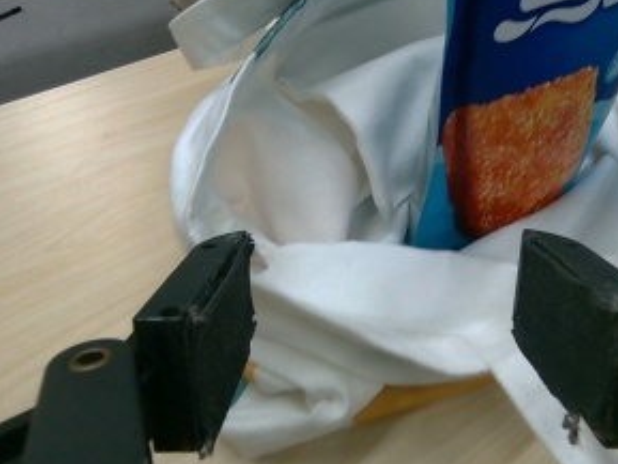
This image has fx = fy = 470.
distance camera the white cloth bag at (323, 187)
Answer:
235 mm
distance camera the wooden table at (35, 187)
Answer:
303 mm
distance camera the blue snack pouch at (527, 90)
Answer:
159 mm
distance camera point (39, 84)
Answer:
1707 mm
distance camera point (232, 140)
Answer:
239 mm
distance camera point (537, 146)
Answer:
180 mm
